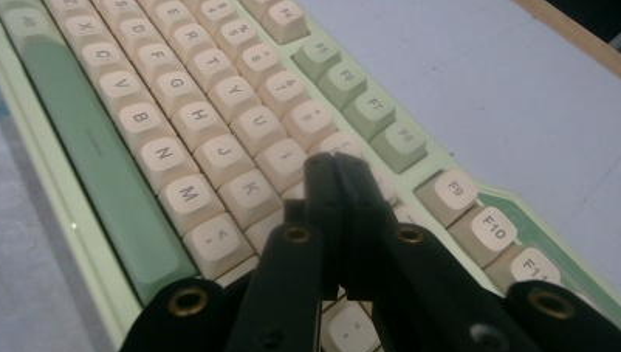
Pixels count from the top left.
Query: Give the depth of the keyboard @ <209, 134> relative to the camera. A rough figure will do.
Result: 0.13 meters
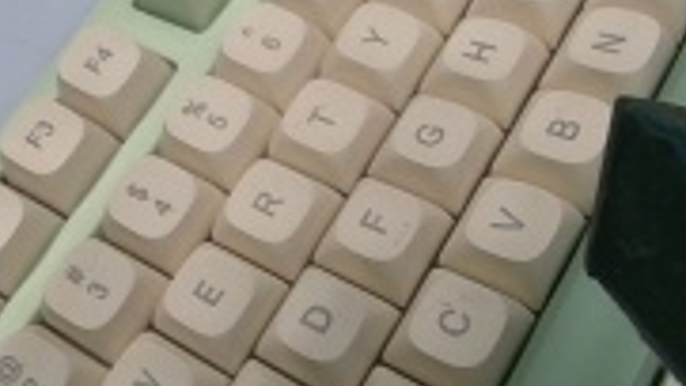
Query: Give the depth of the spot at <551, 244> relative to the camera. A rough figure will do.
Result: 0.13 meters
